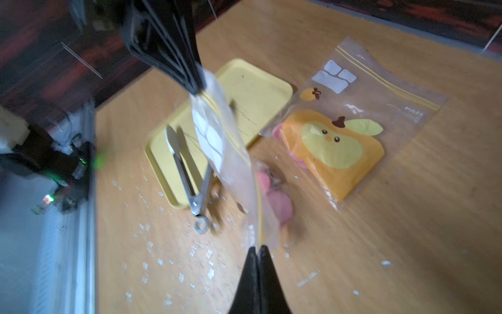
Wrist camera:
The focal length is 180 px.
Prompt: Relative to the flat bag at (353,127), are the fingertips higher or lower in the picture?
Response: lower

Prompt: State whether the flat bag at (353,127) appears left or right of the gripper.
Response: right

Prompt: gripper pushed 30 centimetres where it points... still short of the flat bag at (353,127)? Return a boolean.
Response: false

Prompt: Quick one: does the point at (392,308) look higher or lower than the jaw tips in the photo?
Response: lower

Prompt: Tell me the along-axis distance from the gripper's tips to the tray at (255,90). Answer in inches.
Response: 13.5 inches

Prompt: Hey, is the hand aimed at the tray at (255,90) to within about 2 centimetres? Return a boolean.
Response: false

